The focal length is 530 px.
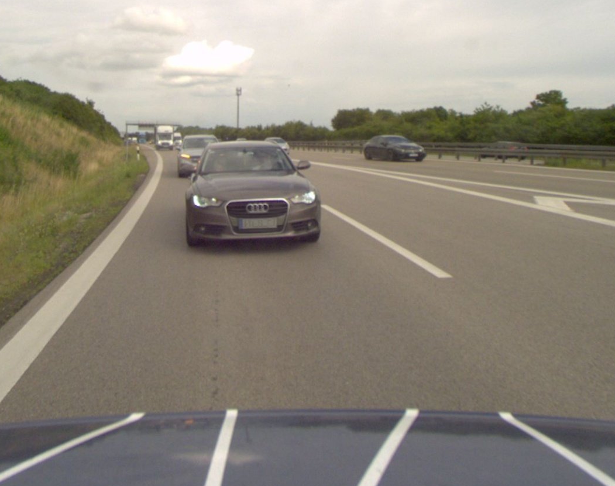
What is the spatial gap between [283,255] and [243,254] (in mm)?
572

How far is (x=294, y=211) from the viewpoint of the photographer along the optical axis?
7.18m

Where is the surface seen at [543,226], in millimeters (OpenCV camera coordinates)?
(3889, -359, 9814)

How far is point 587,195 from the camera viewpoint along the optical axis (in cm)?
1418

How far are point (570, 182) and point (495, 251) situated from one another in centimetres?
1141

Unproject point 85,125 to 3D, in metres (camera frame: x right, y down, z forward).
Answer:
(-27.14, -14.00, 60.20)

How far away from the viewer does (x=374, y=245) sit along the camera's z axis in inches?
328

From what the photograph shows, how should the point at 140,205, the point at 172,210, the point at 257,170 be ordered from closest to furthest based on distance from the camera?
the point at 257,170
the point at 172,210
the point at 140,205

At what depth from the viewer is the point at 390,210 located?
11924mm

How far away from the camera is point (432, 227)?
9810mm

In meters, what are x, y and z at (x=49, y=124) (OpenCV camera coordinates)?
(-18.60, -8.26, 35.12)

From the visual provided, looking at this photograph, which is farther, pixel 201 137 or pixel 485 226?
pixel 201 137

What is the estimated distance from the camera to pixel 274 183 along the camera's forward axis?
748cm

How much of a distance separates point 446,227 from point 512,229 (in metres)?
1.05

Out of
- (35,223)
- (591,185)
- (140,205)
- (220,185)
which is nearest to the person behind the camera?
(220,185)

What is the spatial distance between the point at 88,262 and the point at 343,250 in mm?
3599

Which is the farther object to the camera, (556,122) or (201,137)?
(556,122)

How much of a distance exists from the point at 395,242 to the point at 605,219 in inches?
173

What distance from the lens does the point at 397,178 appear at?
19.6 m

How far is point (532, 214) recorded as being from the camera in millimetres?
11179

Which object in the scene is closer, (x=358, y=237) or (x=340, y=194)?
(x=358, y=237)

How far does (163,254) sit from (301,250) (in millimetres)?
1966

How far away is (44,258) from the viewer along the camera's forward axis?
24.6 ft
